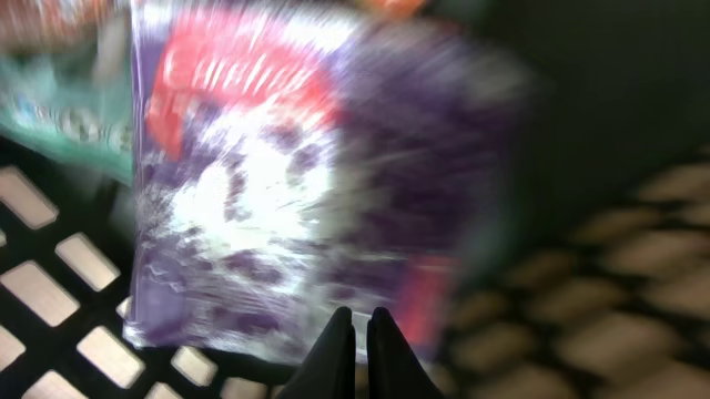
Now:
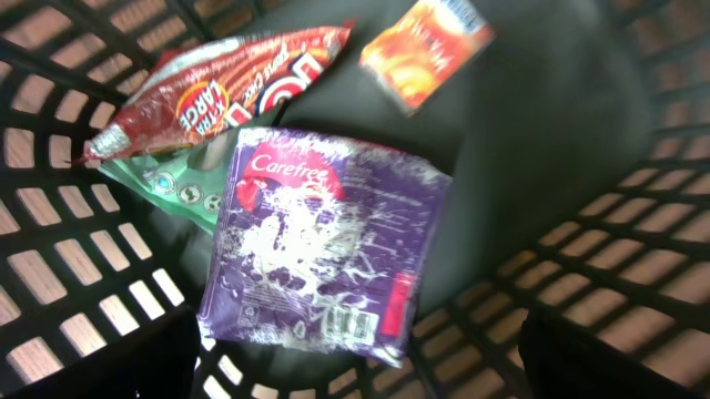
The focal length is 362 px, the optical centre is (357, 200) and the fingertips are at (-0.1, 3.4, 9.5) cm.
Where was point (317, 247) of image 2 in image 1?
[293, 215]
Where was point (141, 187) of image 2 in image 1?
out of view
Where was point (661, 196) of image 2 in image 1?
out of view
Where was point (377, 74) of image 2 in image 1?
out of view
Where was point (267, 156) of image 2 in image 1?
[191, 56]
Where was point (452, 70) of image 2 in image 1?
out of view
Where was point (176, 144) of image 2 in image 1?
[32, 39]
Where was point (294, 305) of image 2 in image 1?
[265, 303]
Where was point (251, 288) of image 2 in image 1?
[197, 282]
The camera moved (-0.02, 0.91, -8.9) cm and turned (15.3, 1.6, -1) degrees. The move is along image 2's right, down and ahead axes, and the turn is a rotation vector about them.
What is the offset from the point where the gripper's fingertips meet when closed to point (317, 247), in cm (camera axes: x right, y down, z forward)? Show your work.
In image 1: (293, 215)
Lens distortion: small
With the camera's turn undone = (293, 215) rotated by (-15.3, -1.6, 1) degrees = (278, 314)
Parallax in y = 314 - 247 = 67 px
Pixels from centre = 314 - 200 = 114 px
Depth = (focal length * move down - pixels from centre * move ahead) / parallax = (362 * 0.91 - 114 * (-8.9)) / 67 = (329.42 - (-1014.6)) / 67 = 1344.02 / 67 = 20.1 cm
Right of the camera = (x - centre x) * depth / focal length = (317 - 357) * 20.1 / 362 = -2.2 cm
Down from the camera = (y - centre y) * depth / focal length = (247 - 200) * 20.1 / 362 = 2.6 cm
Offset = (right, down, depth) - fingertips = (-2.2, 2.6, 20.1) - (-0.1, 3.4, 9.5) = (-2.1, -0.8, 10.6) cm
Between the fingers? no
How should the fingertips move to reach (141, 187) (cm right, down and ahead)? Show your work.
In image 1: out of view, so can't triangulate
Depth ≈ 21.0 cm
Right of the camera ≈ -12.7 cm
Down from the camera ≈ -0.7 cm
Offset = (right, down, depth) - fingertips = (-12.7, -0.7, 21.0) - (-0.1, 3.4, 9.5) = (-12.6, -4.1, 11.5) cm
Between the fingers? no
